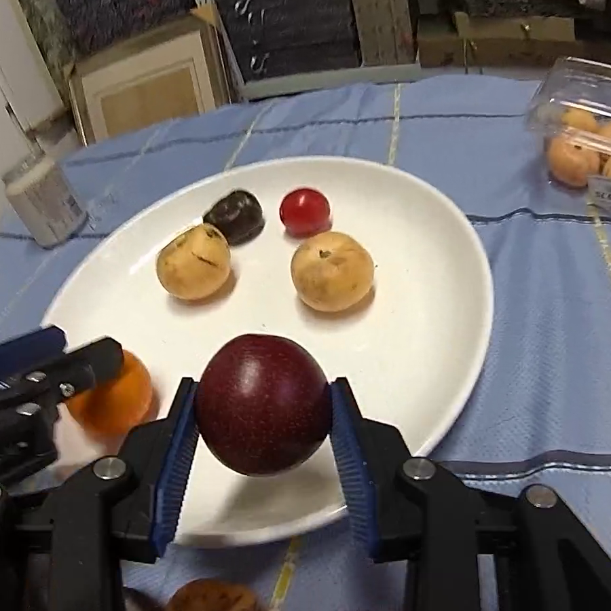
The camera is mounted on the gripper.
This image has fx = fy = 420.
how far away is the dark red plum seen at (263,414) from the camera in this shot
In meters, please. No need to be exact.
The dark red plum seen at (263,414) appears at a camera distance of 0.10m.
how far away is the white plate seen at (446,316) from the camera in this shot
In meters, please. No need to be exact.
The white plate seen at (446,316) appears at a camera distance of 0.18m.
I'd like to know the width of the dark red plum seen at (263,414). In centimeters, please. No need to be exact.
The breadth of the dark red plum seen at (263,414) is about 4cm.
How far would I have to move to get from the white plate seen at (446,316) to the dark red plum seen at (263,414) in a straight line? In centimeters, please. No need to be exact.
The direct distance between the white plate seen at (446,316) and the dark red plum seen at (263,414) works out to 12cm.
